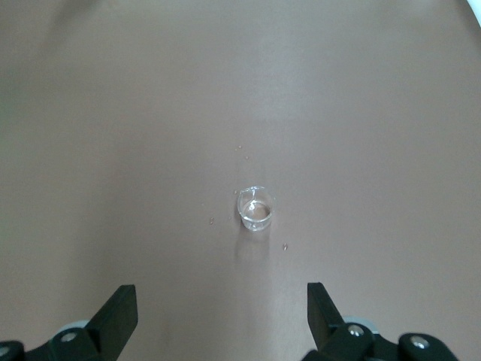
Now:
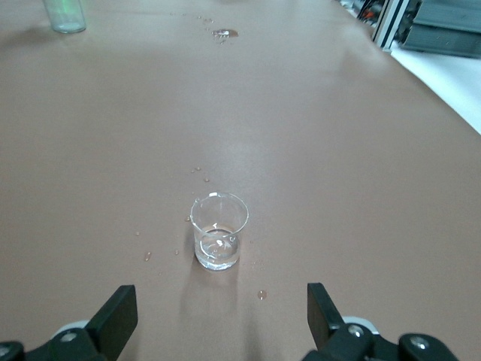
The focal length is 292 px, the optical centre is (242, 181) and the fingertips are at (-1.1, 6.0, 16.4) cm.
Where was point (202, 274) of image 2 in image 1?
[247, 233]
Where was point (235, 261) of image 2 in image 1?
[268, 223]
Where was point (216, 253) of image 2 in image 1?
[255, 220]
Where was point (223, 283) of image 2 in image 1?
[260, 239]
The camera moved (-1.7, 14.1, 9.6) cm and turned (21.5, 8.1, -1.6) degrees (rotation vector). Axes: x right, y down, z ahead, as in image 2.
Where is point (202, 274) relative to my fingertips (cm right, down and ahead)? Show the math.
Same point in image 1: (247, 233)
Lens distortion: small
Without the rotation = (247, 233) rotated by (-21.5, -8.1, 1.6) degrees = (199, 361)
Shift in y = 361 − 274 = 87 px
Pixels from centre = 361 − 181 = 180 px
Depth = (focal length × move down − pixels from centre × move ahead) / shift = (292 × 14.1 − 180 × 9.6) / 87 = (4117.2 − 1728) / 87 = 2389.2 / 87 = 27.5 cm
Right of the camera = (x − centre x) × depth / focal length = (202 − 242) × 27.5 / 292 = -3.8 cm
Down from the camera = (y − centre y) × depth / focal length = (274 − 181) × 27.5 / 292 = 8.8 cm
From the fingertips = (right, down, depth) − fingertips = (-3.8, 8.8, 27.5) − (-1.1, 6.0, 16.4) = (-2.7, 2.8, 11.1) cm
Is that point where the fingertips would close? no
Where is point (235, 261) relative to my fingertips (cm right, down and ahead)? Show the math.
Same point in image 1: (268, 223)
Lens distortion: small
Without the rotation = (268, 223) rotated by (-21.5, -8.1, 1.6) degrees = (224, 348)
Shift in y = 348 − 261 = 87 px
Pixels from centre = 348 − 181 = 167 px
Depth = (focal length × move down − pixels from centre × move ahead) / shift = (292 × 14.1 − 167 × 9.6) / 87 = (4117.2 − 1603.2) / 87 = 2514 / 87 = 28.9 cm
Right of the camera = (x − centre x) × depth / focal length = (235 − 242) × 28.9 / 292 = -0.7 cm
Down from the camera = (y − centre y) × depth / focal length = (261 − 181) × 28.9 / 292 = 7.9 cm
From the fingertips = (right, down, depth) − fingertips = (-0.7, 7.9, 28.9) − (-1.1, 6.0, 16.4) = (0.4, 1.9, 12.5) cm
Is that point where the fingertips would close? no
